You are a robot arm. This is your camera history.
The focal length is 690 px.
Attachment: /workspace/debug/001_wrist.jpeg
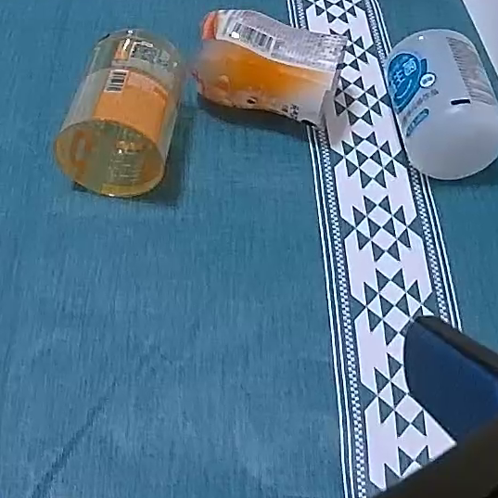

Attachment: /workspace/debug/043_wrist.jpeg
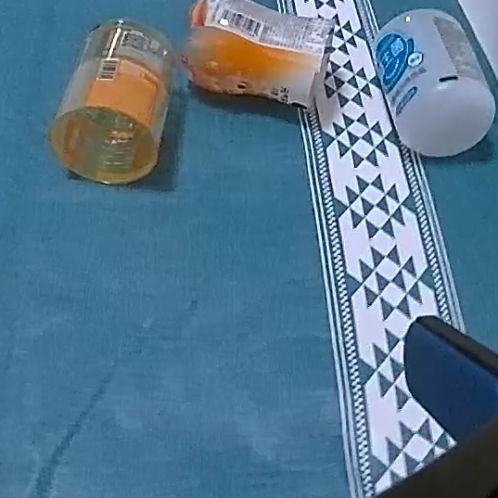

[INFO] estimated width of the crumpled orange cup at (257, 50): 2.2 inches
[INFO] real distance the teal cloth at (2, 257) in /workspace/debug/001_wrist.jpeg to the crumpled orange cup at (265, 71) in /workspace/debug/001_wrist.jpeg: 7.1 inches
